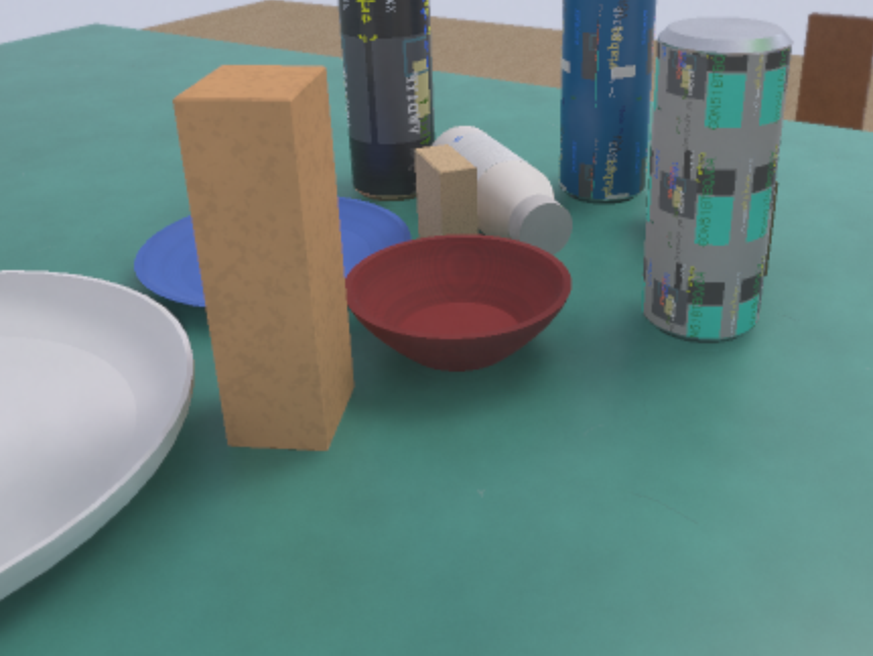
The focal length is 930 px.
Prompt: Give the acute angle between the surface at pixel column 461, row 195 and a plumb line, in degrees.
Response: 0

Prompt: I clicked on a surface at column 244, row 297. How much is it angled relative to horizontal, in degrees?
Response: 90

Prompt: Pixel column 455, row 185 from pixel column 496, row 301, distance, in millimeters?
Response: 66

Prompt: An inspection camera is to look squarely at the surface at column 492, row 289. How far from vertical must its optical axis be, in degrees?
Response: 47

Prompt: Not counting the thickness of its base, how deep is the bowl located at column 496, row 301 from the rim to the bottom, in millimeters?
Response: 25

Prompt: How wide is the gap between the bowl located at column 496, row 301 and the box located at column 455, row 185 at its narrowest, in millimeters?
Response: 22

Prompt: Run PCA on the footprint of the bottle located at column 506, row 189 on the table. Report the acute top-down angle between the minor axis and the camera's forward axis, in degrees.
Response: 69

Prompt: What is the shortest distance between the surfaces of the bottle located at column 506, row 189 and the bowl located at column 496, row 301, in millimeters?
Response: 21

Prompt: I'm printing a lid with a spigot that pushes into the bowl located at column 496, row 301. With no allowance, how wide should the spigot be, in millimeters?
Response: 92

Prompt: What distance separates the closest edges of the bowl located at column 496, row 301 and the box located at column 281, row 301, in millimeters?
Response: 7

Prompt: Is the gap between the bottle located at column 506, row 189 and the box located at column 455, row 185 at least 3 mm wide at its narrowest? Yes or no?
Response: Yes.

